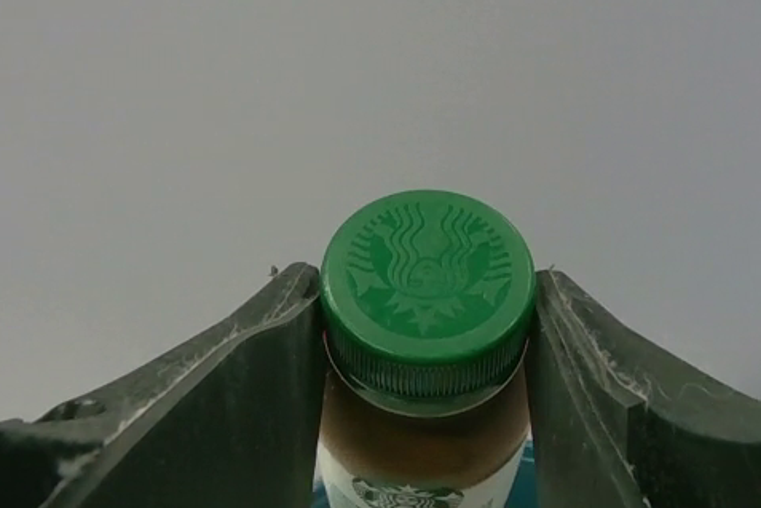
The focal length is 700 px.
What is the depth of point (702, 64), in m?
0.61
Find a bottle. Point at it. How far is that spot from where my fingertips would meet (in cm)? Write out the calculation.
Where the fingertips would meet: at (426, 282), depth ≈ 14.9 cm
Bottle: at (428, 265), depth ≈ 12.3 cm
Ahead = object depth − fingertip depth = 12.3 − 14.9 = -2.6 cm
Right of the fingertips ≈ 0.1 cm
Down from the fingertips ≈ -0.6 cm
Distance = √(ahead² + right² + down²) = √((-2.6)² + 0.1² + (-0.6)²) = 2.7 cm
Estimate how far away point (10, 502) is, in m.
0.04
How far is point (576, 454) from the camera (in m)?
0.10
